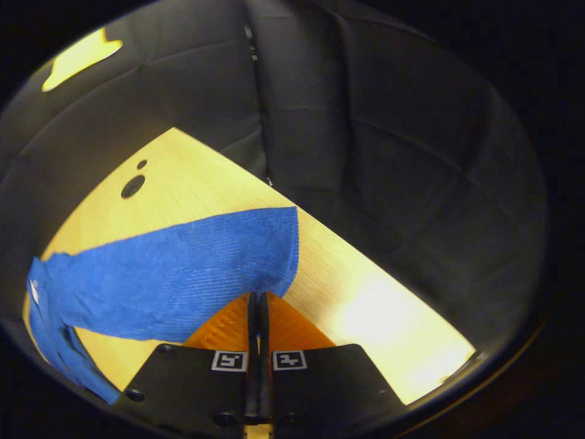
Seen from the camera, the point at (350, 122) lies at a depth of 39.5 cm.
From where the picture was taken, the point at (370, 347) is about 10.3 cm away.
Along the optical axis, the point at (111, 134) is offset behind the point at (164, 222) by 4.4 cm.
